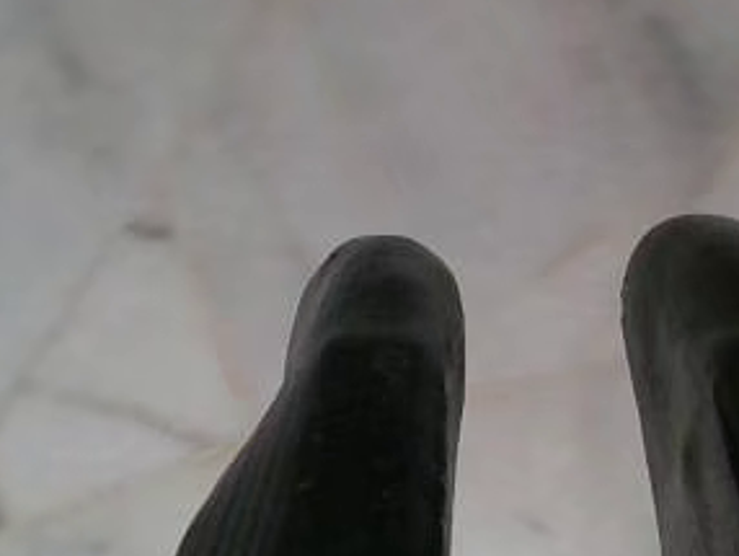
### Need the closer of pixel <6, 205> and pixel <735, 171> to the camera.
pixel <735, 171>

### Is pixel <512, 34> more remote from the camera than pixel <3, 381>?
No

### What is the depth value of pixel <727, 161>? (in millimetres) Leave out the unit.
625

